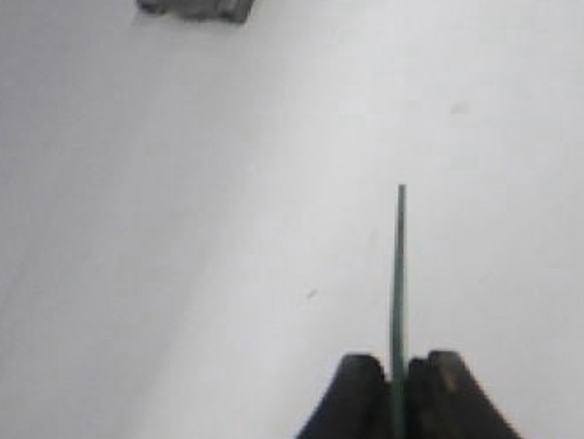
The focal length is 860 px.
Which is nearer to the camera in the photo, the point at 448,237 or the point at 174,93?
the point at 448,237

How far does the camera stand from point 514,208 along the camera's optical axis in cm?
30.8

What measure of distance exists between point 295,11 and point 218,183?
8.5cm

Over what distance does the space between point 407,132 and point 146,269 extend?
11.8cm

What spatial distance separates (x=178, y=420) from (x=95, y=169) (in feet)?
0.391

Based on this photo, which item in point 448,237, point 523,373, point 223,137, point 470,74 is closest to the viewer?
point 523,373

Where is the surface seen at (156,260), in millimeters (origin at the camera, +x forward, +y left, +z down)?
(353, 53, 16)

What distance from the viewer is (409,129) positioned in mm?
336

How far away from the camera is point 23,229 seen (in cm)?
38.2

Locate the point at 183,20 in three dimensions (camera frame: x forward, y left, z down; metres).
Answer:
(0.397, 0.048, -0.090)

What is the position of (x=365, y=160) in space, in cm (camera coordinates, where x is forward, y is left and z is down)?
(33.7, -2.9, -2.3)

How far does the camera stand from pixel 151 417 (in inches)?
12.88

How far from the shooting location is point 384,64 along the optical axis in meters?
0.351

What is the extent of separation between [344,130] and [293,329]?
0.083 m

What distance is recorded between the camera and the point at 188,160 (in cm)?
36.7

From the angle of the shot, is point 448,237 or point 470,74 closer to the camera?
point 448,237

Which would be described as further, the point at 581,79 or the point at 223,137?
the point at 223,137

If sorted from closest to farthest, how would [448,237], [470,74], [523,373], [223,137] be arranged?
[523,373], [448,237], [470,74], [223,137]

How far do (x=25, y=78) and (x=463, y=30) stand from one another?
204 mm

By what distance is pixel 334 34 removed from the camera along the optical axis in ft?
1.201

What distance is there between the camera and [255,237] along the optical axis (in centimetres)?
34.1

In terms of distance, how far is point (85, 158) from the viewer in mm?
386

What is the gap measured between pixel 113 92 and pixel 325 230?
0.415 ft
